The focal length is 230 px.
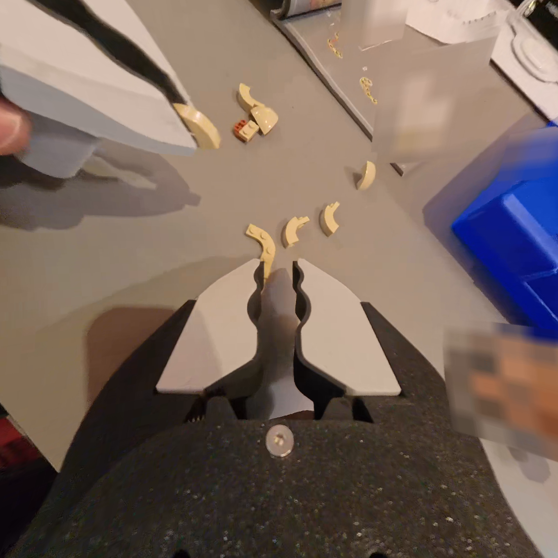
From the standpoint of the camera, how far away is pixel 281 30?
0.221m

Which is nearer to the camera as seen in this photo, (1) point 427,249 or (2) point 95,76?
(2) point 95,76

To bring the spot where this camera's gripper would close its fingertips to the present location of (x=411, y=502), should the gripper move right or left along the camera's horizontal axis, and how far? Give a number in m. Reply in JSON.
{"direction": "right", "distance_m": 0.024}

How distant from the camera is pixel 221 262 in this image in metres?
0.151

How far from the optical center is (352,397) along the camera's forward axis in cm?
6.3

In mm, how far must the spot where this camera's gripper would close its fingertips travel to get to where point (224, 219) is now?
50

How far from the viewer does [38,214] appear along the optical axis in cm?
13.1

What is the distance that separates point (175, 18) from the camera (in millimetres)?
192

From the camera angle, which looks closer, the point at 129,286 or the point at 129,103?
the point at 129,103

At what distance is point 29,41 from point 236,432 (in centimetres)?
11.3

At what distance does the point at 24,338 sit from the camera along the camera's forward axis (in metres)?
0.116

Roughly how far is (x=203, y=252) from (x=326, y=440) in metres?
0.127

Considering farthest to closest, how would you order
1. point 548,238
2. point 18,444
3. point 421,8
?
point 421,8, point 548,238, point 18,444

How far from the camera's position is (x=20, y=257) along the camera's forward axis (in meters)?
0.124

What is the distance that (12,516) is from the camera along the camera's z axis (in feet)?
0.357

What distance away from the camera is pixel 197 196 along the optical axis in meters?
0.158

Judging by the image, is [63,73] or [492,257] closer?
[63,73]

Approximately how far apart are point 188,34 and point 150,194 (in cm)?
15.1

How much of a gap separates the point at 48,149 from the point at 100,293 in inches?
2.77

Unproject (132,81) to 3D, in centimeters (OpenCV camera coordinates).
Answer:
(-5.0, -6.7, 8.0)

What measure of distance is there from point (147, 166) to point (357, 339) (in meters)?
0.165

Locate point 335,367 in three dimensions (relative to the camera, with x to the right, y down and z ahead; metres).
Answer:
(0.017, 0.026, 0.069)

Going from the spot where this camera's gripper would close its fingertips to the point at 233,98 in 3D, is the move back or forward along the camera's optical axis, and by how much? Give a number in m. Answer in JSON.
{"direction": "forward", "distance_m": 0.043}

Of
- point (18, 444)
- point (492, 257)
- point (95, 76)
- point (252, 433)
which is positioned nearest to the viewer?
point (252, 433)

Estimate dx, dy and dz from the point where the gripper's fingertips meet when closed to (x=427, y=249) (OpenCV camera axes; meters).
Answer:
(0.127, -0.016, 0.055)

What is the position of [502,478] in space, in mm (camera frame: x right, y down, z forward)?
(155, 138, 162)

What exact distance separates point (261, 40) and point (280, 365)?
277 millimetres
